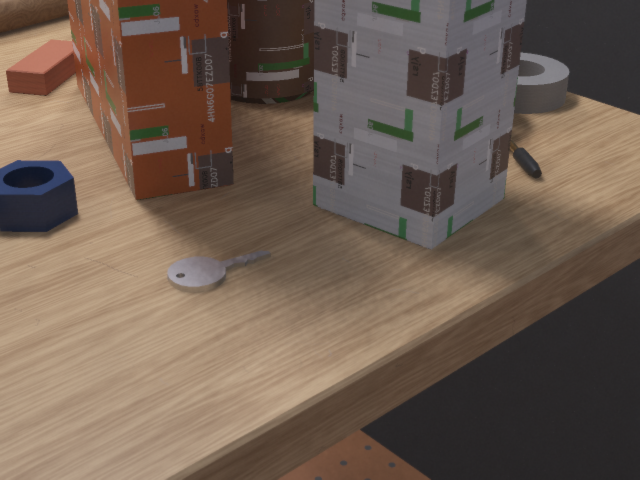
i need the depth for the block at <42, 69>
63.2 cm
Give me the direct distance from the plug at <525, 161> to the key at <207, 271>.
19.7 cm
Give me the depth of the plug at <525, 161>.
53.8 cm
